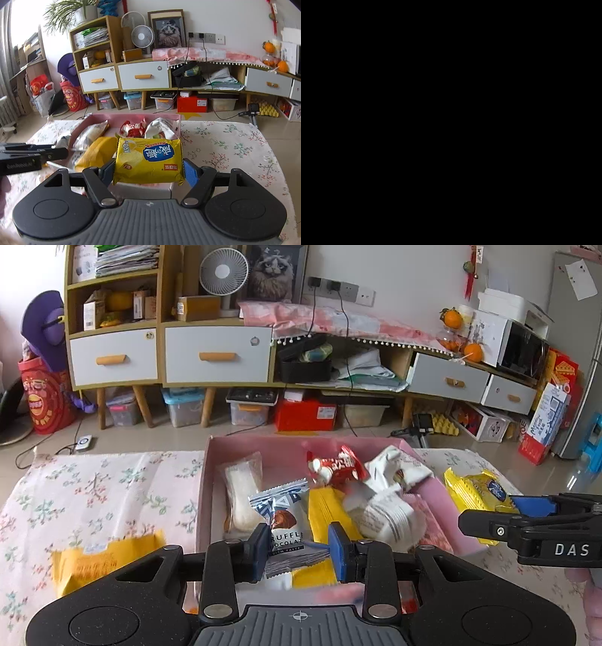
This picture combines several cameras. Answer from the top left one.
measured depth of the yellow biscuit pack at x=149, y=160:
121 millimeters
Distance (the yellow biscuit pack at x=149, y=160, the point at x=100, y=134):
251 millimeters
camera-to-point at x=246, y=65 distance:
710 millimeters
viewer distance to the point at x=30, y=127:
1272 millimeters
